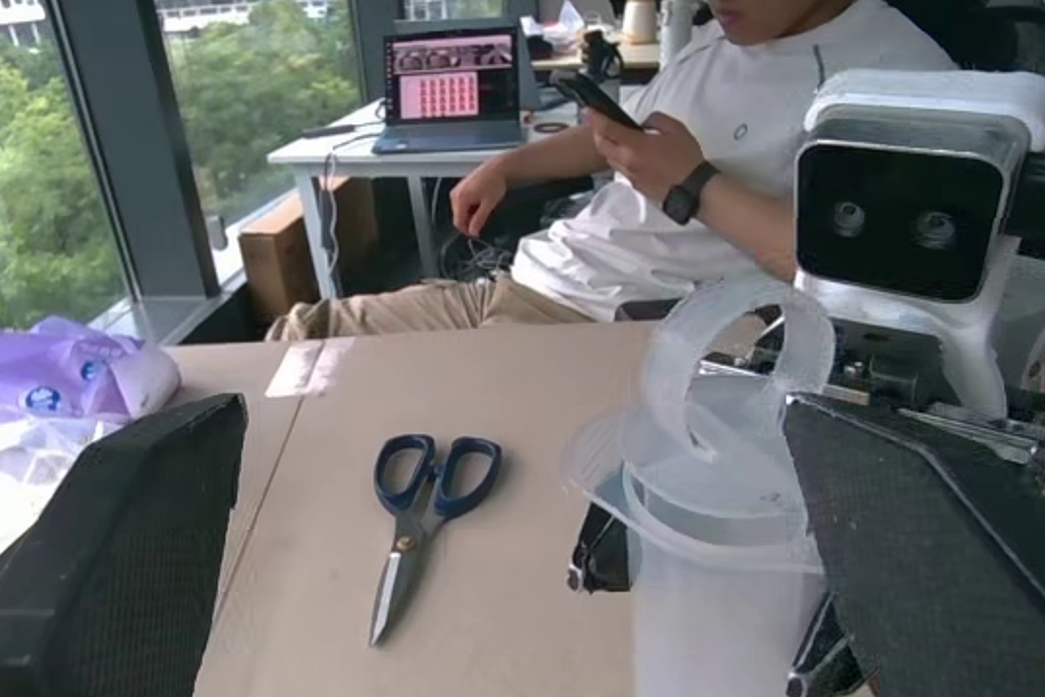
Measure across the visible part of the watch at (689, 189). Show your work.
Real size ~ 7.3 cm
Endpoints: (673, 221), (705, 161)
Size in the image = sqrt((705 - 673)**2 + (221 - 161)**2) = 68 px
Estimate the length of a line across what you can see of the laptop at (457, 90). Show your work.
Real size ~ 25.4 cm
Endpoints: (385, 94), (517, 87)
Size in the image = sqrt((517 - 385)**2 + (94 - 87)**2) = 132 px
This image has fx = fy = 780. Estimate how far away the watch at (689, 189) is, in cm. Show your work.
Depth = focal length * real size / size in the image = 780 * 7.3 / 68 = 83.7 cm
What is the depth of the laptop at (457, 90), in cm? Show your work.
Depth = focal length * real size / size in the image = 780 * 25.4 / 132 = 150.1 cm
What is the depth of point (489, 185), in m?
0.993
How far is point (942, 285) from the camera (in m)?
0.168
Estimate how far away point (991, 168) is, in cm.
15.0
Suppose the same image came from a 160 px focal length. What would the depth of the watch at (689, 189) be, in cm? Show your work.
Depth = focal length * real size / size in the image = 160 * 7.3 / 68 = 17.2 cm
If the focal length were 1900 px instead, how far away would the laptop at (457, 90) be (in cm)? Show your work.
Depth = focal length * real size / size in the image = 1900 * 25.4 / 132 = 365.6 cm
